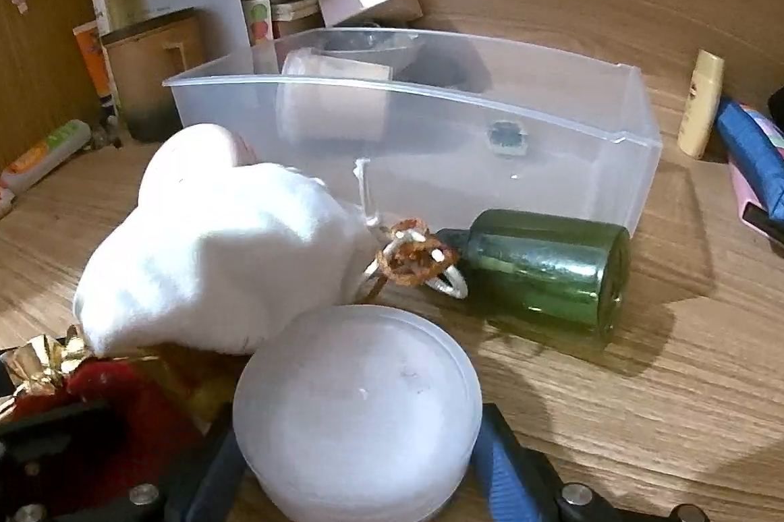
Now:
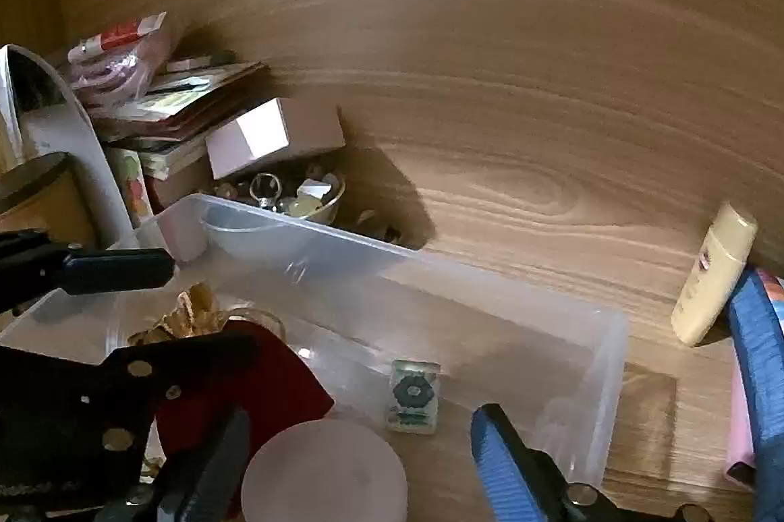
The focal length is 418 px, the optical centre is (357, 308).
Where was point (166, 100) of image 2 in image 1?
out of view
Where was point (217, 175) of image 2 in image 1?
[328, 24]
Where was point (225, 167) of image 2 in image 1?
[334, 19]
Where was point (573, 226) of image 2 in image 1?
hidden
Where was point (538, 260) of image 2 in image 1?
hidden
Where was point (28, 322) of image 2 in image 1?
[194, 73]
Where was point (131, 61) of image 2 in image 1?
out of view
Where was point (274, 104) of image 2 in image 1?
out of view
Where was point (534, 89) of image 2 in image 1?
out of view
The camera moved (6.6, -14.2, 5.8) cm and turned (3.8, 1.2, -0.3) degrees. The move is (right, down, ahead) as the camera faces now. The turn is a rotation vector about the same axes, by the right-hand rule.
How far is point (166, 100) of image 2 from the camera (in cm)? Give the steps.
Match in image 1: out of view, so can't triangulate
Depth ≈ 23.0 cm
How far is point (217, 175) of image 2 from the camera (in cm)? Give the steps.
Match in image 1: (328, 24)
Lens distortion: too large to triangulate
Depth ≈ 27.1 cm
